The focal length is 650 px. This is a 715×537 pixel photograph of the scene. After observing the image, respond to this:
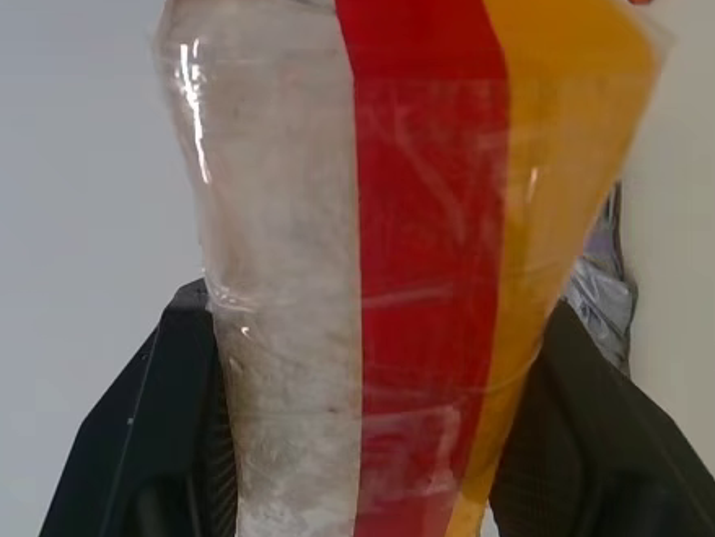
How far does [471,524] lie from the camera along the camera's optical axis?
0.267ft

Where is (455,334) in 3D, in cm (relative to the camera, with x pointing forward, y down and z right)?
(6.5, 0.6, 0.9)

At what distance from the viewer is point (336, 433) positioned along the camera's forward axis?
0.232 feet

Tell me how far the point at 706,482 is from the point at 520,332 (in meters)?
0.024

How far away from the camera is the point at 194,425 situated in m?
0.061

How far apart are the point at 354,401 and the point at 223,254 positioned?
0.020 metres

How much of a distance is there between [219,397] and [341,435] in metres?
0.014

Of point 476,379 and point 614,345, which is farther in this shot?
point 614,345

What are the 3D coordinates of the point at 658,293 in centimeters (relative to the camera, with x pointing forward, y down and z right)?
(43.2, 1.6, 19.3)

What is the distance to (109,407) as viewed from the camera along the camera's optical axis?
63 mm

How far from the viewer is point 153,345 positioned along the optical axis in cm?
6.9

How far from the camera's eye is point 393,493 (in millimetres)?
76

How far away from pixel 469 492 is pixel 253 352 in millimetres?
31

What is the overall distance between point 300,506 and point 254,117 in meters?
0.047

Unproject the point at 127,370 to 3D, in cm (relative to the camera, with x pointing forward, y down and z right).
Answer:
(6.7, 1.1, -2.4)

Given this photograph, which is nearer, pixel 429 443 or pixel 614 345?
pixel 429 443

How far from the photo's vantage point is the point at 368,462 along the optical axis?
0.073m

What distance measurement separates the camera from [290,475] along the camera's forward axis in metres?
0.075

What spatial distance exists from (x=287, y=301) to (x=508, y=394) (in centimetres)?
2.5

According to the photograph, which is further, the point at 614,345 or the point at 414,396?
the point at 614,345

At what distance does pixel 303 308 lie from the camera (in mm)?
64
